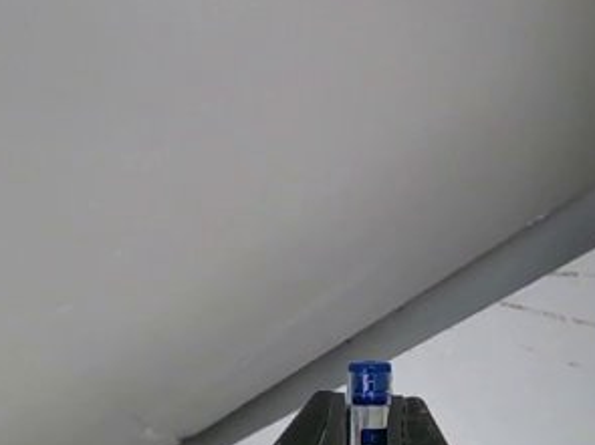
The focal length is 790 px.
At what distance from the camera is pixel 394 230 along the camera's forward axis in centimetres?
48.3

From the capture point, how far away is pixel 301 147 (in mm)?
424

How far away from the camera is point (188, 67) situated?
37.6 centimetres

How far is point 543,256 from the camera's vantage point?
1.818ft

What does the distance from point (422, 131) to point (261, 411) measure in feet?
0.661

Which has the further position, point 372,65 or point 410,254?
point 410,254

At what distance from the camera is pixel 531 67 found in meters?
0.464

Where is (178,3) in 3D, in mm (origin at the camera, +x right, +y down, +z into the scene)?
(-49, -92, 359)

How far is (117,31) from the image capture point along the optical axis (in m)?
0.355

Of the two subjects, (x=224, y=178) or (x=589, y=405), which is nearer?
(x=589, y=405)

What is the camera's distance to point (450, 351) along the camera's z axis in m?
0.421

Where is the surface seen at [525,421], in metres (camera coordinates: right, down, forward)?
(0.113, 0.098, 0.373)

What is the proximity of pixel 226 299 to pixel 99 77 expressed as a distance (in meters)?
0.146

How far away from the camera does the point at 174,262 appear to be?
16.77 inches

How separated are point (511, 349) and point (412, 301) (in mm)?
121

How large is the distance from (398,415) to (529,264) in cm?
45.5

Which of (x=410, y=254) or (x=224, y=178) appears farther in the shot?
(x=410, y=254)

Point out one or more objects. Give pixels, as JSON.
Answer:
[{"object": "blue pen", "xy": [370, 383]}]
